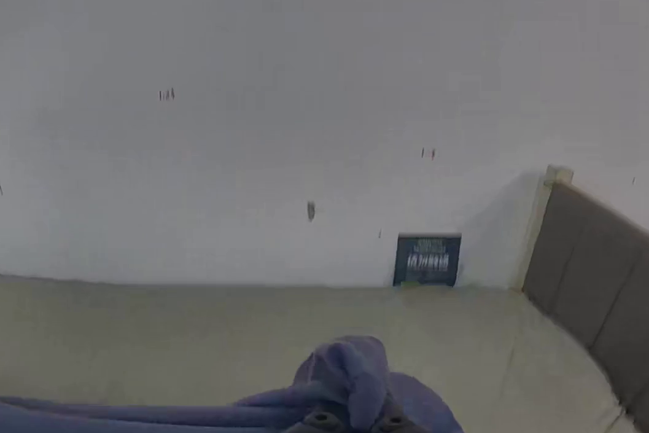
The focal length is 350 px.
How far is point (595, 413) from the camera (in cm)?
47.2
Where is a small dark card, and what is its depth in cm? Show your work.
Pixel: (427, 259)
Endpoints: (395, 260), (458, 260)
Span in pixels = 458 - 395 = 63 px
True span ≈ 17.7 cm
Depth = focal length * true span / span in pixels = 350 * 17.7 / 63 = 98.3 cm
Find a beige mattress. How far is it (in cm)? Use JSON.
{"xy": [505, 387], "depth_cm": 56.7}
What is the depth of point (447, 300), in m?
0.842
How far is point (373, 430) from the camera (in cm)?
8.8
